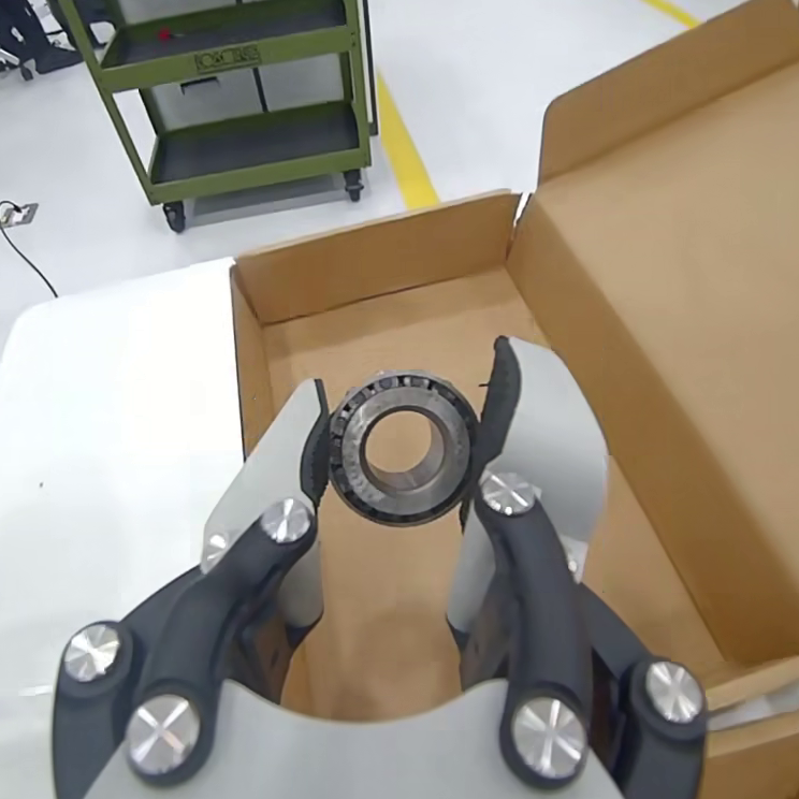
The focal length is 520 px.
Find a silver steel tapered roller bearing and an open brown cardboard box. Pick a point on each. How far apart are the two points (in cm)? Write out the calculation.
Silver steel tapered roller bearing: pixel (403, 485), depth ~ 12.3 cm
Open brown cardboard box: pixel (377, 255), depth ~ 37.3 cm
Gap across the image ~ 11.6 cm
Depth gap = 37.3 - 12.3 = 25.0 cm
Straight-line distance = sqrt(gap across the image**2 + depth gap**2) = sqrt(11.6**2 + 25.0**2) = 27.6 cm
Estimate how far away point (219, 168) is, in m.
1.380
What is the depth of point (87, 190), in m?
1.598
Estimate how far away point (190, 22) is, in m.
1.278
